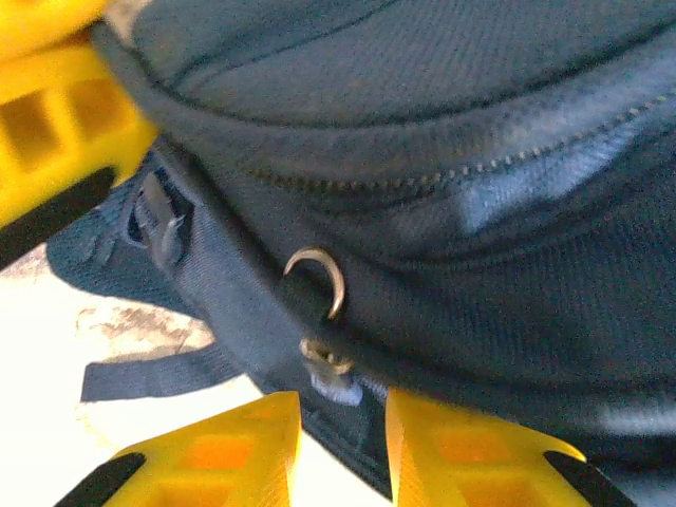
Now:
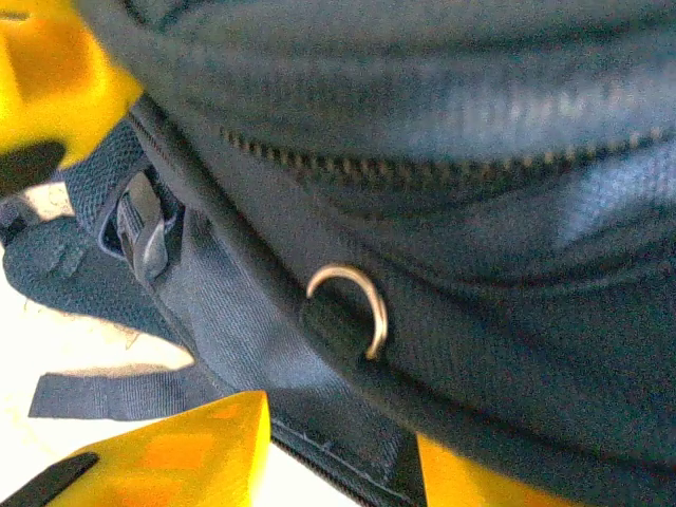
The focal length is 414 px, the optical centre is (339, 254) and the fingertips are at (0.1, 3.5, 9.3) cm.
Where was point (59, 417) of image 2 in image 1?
[107, 400]
